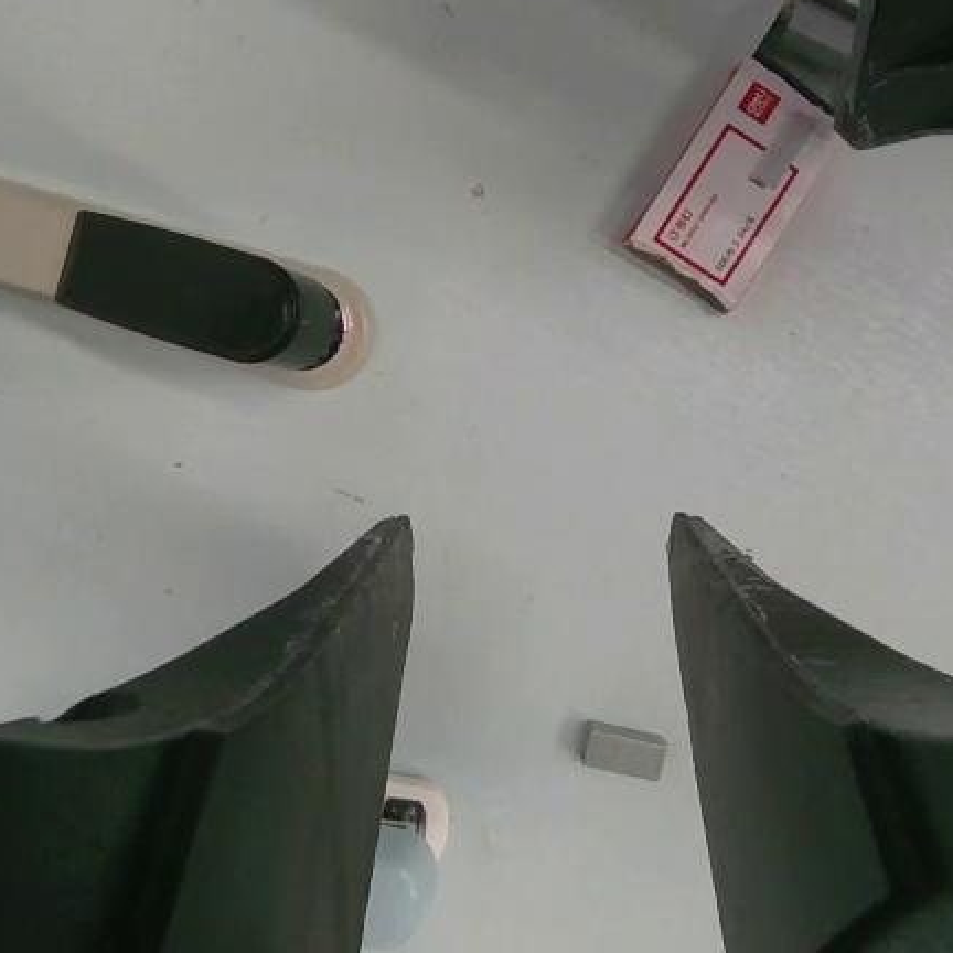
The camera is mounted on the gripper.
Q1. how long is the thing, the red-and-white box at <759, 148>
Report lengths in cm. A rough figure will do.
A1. 6 cm

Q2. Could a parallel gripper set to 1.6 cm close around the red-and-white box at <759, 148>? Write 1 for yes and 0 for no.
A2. 0

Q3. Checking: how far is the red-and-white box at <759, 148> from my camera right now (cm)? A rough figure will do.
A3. 26 cm

